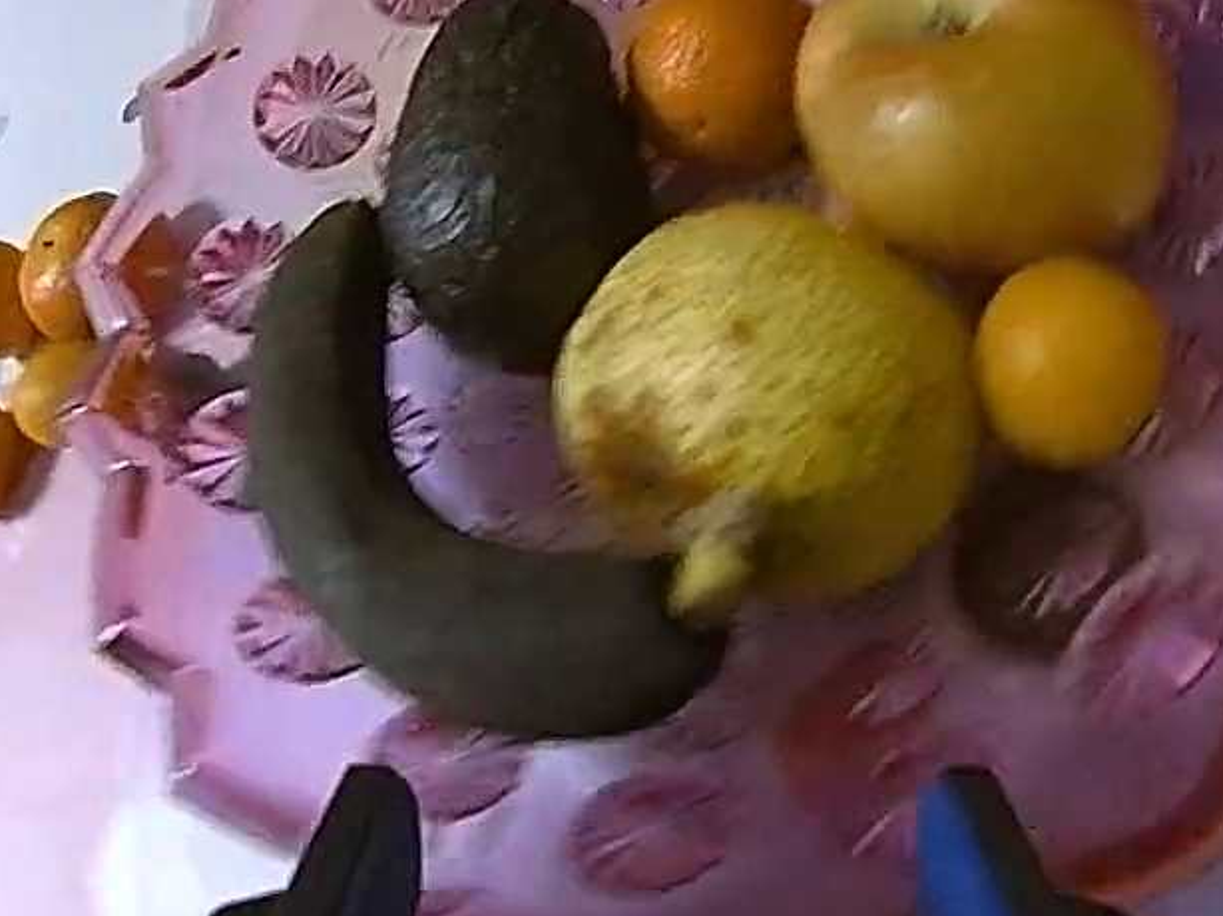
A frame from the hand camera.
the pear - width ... 6.9 centimetres.
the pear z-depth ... 18.0 centimetres.
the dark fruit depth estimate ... 20.2 centimetres.
